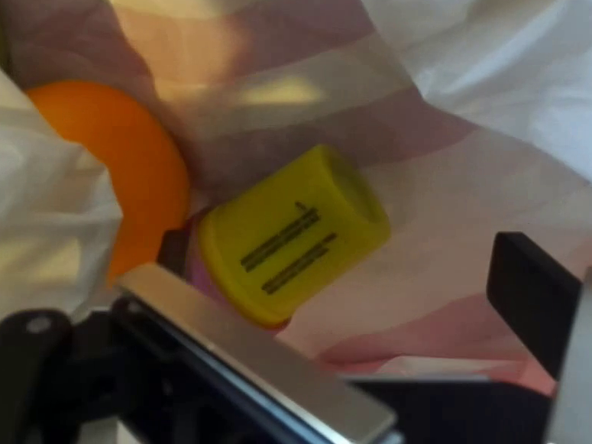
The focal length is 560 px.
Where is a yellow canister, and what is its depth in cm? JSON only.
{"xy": [283, 238], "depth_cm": 17.4}
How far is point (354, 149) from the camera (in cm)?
19.6
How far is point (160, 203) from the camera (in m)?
0.196
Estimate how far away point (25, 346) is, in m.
0.095
